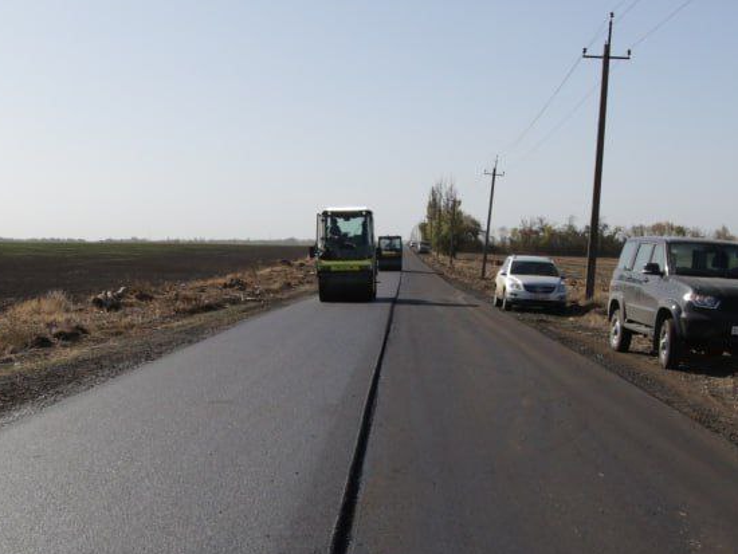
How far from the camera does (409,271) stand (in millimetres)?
63094

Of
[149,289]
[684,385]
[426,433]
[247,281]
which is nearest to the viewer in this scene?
[426,433]

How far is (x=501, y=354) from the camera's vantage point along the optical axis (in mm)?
15182

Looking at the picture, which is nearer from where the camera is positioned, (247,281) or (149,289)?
(149,289)

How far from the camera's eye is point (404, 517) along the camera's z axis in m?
5.84

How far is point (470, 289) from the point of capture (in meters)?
41.1

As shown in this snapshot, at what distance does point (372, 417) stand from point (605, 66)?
23680mm

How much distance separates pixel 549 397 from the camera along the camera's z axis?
10.8m

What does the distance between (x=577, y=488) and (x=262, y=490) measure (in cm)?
241

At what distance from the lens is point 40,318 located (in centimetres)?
2204

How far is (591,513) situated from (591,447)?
214 cm

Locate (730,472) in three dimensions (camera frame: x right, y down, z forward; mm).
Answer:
(3034, 1662, 7318)

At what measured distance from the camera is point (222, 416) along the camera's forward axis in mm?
9238

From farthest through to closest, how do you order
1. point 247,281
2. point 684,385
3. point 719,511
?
1. point 247,281
2. point 684,385
3. point 719,511

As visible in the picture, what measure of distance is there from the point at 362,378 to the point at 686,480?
5787 millimetres

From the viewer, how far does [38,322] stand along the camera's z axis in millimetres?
20843

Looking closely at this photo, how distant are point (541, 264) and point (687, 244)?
42.5ft

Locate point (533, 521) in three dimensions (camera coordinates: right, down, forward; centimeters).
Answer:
(111, 166, 581)

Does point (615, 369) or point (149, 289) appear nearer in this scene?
point (615, 369)

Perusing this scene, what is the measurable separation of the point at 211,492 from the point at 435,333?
1289 centimetres

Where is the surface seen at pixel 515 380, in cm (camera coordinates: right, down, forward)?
(205, 148, 1223)

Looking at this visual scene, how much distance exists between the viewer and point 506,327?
20798 millimetres

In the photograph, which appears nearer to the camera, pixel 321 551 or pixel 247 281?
pixel 321 551
